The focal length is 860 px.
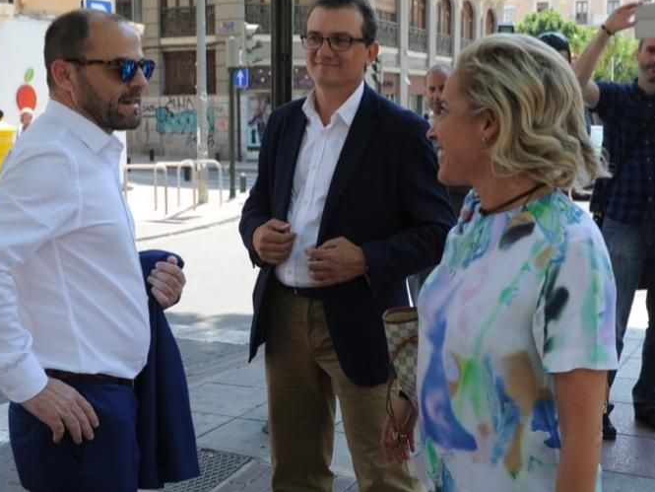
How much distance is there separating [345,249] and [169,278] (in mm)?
624

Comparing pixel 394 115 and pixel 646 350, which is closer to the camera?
pixel 394 115

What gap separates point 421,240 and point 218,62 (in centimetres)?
2996

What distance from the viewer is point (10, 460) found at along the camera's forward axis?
4.66 meters

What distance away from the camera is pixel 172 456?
8.09 ft

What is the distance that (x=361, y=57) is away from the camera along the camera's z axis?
306cm

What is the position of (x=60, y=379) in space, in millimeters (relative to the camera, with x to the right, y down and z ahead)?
(-685, 341, 2228)

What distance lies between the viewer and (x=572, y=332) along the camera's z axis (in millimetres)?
1645

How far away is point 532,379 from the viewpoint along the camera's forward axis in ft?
5.71

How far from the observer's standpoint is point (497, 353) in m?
1.74

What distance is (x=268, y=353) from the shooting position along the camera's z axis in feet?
10.5

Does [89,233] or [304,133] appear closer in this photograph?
[89,233]

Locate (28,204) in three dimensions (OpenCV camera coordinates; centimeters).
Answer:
(-73, -10, 211)

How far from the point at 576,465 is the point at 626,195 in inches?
124

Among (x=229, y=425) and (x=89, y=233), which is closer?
(x=89, y=233)

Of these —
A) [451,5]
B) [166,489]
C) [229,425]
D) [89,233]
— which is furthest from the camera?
[451,5]

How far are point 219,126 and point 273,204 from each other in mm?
29307

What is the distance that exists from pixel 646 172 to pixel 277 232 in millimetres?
2428

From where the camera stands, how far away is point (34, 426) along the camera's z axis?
2219 millimetres

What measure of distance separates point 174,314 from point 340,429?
3657 mm

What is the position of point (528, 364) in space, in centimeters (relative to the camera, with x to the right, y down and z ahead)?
(40, 24, 173)

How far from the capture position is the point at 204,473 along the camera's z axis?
14.3 feet

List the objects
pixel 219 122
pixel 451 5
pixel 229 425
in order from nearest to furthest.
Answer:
1. pixel 229 425
2. pixel 219 122
3. pixel 451 5
